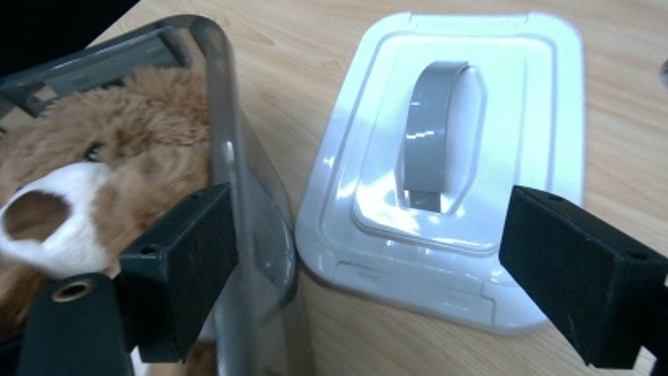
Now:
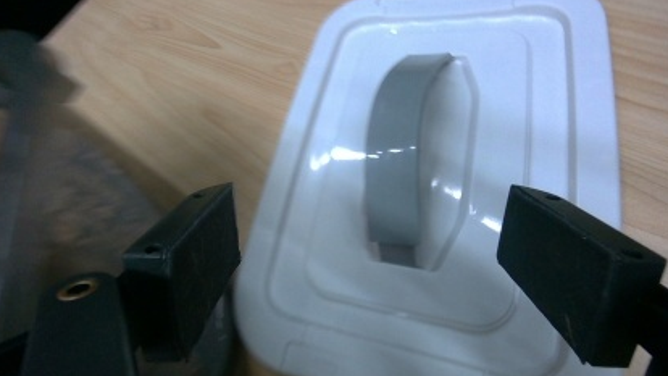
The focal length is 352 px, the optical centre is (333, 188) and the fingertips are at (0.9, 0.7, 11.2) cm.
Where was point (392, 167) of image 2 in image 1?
[426, 144]
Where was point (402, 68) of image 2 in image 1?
[434, 69]
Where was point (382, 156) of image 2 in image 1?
[418, 136]
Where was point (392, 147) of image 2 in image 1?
[426, 130]
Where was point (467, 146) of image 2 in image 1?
[476, 131]
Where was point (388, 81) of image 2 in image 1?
[421, 79]
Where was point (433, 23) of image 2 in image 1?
[454, 39]
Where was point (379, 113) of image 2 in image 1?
[415, 104]
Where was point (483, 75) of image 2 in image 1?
[491, 80]
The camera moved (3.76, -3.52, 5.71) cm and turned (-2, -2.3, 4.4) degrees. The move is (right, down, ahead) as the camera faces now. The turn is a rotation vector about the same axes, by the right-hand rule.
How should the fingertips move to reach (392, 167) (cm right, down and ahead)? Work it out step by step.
In image 1: (426, 144)
Lens distortion: small
With the camera's turn undone = (426, 144) rotated by (2, 2.3, -4.4) degrees = (438, 123)
Parallax in x = 438 - 392 = 46 px
Pixels from centre = 438 - 333 = 105 px
Depth = (focal length * move right - pixels from centre * move ahead) / parallax = (352 * 3.76 - 105 * 5.71) / 46 = (1323.52 - 599.55) / 46 = 723.97 / 46 = 15.7 cm
Right of the camera = (x - centre x) * depth / focal length = (392 - 333) * 15.7 / 352 = 2.6 cm
Down from the camera = (y - centre y) * depth / focal length = (167 - 188) * 15.7 / 352 = -0.9 cm
From the fingertips = (right, down, depth) - fingertips = (2.6, -0.9, 15.7) - (0.9, 0.7, 11.2) = (1.7, -1.6, 4.5) cm
Between the fingers? no
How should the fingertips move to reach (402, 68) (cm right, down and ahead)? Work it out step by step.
In image 1: (434, 69)
Lens distortion: small
With the camera's turn undone = (434, 69) rotated by (2, 2.3, -4.4) degrees = (441, 45)
Parallax in x = 441 - 402 = 39 px
Pixels from centre = 441 - 333 = 108 px
Depth = (focal length * move right - pixels from centre * move ahead) / parallax = (352 * 3.76 - 108 * 5.71) / 39 = (1323.52 - 616.68) / 39 = 706.84 / 39 = 18.1 cm
Right of the camera = (x - centre x) * depth / focal length = (402 - 333) * 18.1 / 352 = 3.5 cm
Down from the camera = (y - centre y) * depth / focal length = (68 - 188) * 18.1 / 352 = -6.2 cm
From the fingertips = (right, down, depth) - fingertips = (3.5, -6.2, 18.1) - (0.9, 0.7, 11.2) = (2.6, -6.9, 6.9) cm
Between the fingers? no
